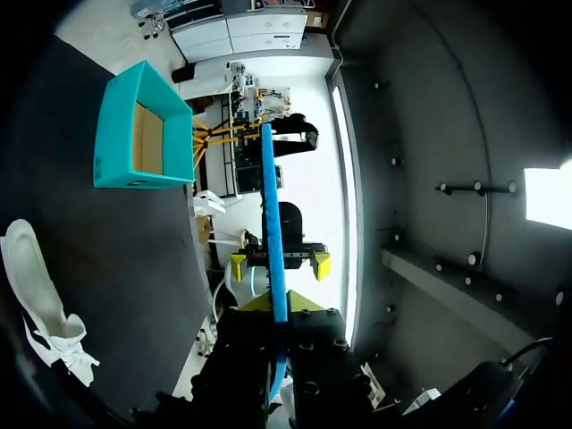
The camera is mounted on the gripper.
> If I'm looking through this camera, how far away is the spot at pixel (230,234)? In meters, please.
Around 3.10 m
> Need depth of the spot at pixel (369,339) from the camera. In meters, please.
Around 3.32 m
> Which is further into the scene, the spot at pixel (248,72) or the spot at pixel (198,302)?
The spot at pixel (248,72)
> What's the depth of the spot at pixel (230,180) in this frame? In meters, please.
Around 3.02 m
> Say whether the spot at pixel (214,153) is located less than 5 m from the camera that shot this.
Yes
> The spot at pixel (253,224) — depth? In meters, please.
Around 3.13 m
